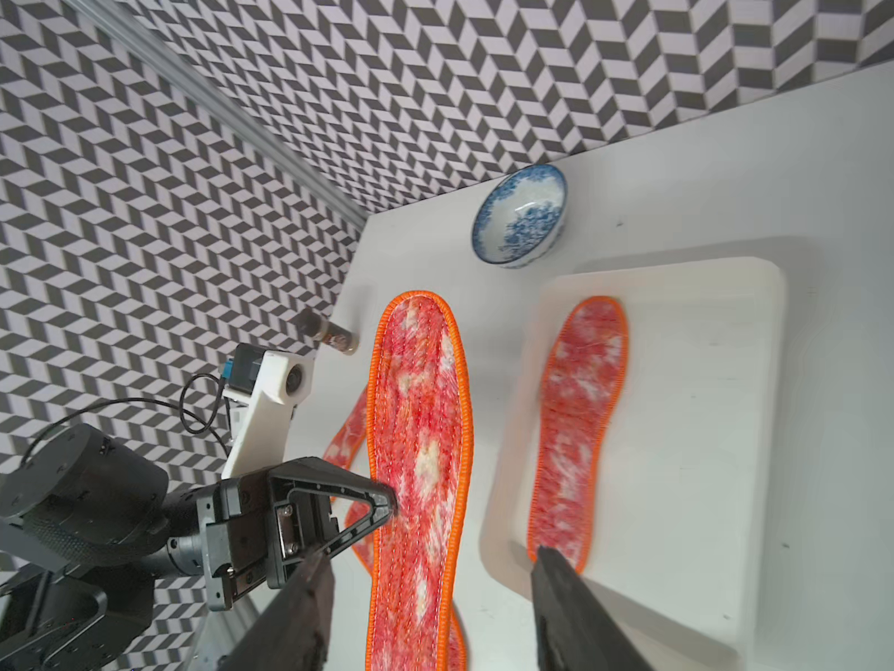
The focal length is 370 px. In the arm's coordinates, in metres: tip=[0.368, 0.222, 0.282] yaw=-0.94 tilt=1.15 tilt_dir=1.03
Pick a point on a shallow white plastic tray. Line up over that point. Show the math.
Shallow white plastic tray: at (670, 574)
Going straight down, the gripper lands at: (653, 583)
Gap right in the picture: about 0.013 m
Gap up in the picture: about 0.006 m
Picture right, in the arm's axes = (cos(yaw), sin(yaw)) = (cos(-0.94), sin(-0.94)) = (0.590, -0.808)
Picture up, in the arm's axes = (-sin(yaw), cos(yaw)) = (0.808, 0.590)
Move = gap right * picture right + gap up * picture up = 0.013 * (0.590, -0.808) + 0.006 * (0.808, 0.590) = (0.013, -0.007) m
New position = tip + move = (0.368, 0.222) + (0.013, -0.007) = (0.381, 0.215) m
Distance to move = sqrt(0.013^2 + (-0.007)^2) = 0.015 m
Lined up before moving (within 0.02 m)? 0.015 < 0.02, so yes
